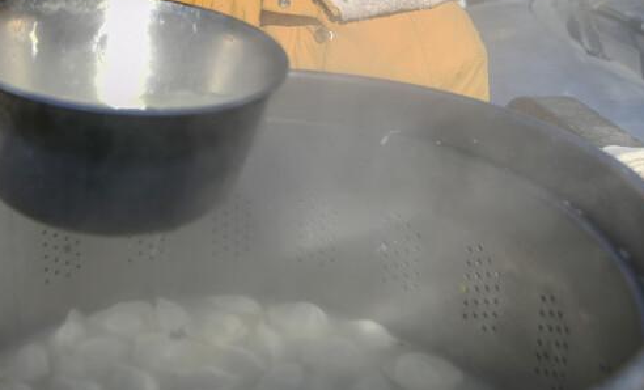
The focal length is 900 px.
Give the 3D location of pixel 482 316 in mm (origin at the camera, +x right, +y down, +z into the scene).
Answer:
(250, 189, 1531)

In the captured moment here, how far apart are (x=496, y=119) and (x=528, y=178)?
0.11 metres

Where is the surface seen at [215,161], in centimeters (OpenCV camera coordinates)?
(-13, -4, 111)

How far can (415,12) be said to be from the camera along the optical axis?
1.97 metres

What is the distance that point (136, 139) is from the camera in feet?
3.33

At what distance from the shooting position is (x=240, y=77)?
4.40ft

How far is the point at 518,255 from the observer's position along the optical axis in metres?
1.46

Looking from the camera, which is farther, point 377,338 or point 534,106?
point 534,106

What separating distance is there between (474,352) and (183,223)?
60cm

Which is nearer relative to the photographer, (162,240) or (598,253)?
(598,253)

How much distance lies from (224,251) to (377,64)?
1.79 feet

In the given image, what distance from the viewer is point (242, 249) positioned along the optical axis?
172 cm

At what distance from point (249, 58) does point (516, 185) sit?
461mm

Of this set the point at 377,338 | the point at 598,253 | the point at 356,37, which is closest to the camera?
the point at 598,253

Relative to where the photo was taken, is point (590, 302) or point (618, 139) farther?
point (618, 139)

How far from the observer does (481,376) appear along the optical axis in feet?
5.09

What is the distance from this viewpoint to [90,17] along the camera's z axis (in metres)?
1.38

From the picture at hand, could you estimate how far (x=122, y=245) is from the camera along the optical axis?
162 centimetres

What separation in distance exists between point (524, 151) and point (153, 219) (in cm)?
63

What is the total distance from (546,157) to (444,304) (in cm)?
32

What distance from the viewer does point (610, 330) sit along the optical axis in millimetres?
1220

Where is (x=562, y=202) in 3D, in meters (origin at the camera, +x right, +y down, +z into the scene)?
(0.34, 0.01, 1.39)

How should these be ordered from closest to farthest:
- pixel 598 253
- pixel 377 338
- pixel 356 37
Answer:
pixel 598 253 < pixel 377 338 < pixel 356 37
